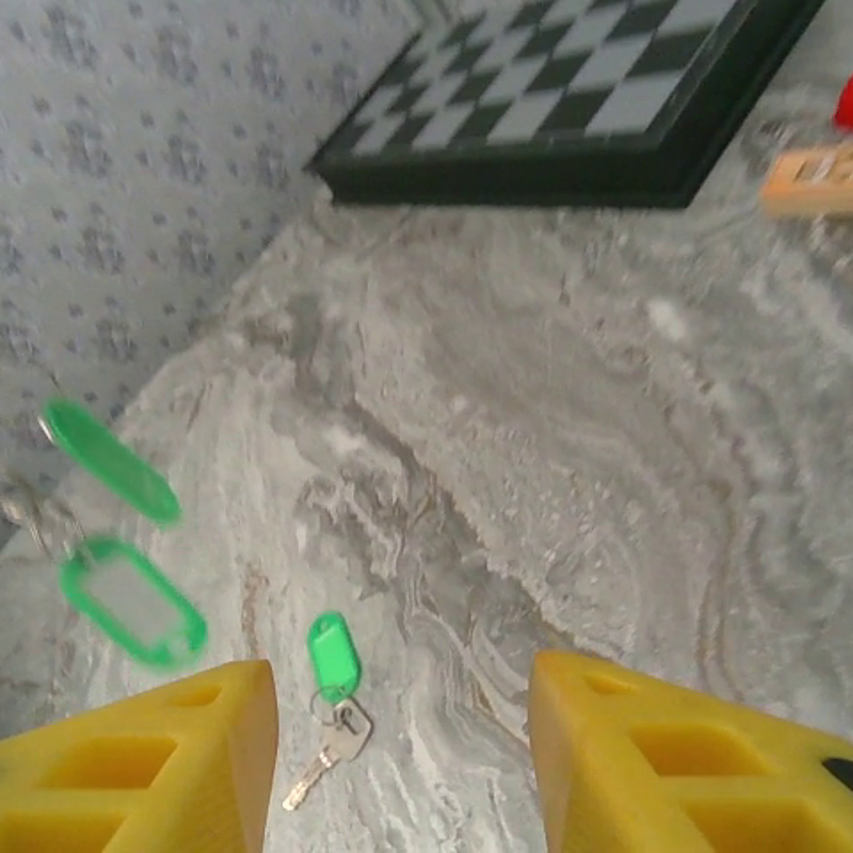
the chessboard at x=553, y=102 left-right relation to gripper ... right
the green key at x=327, y=640 lateral offset from jaws ... 3 centimeters left
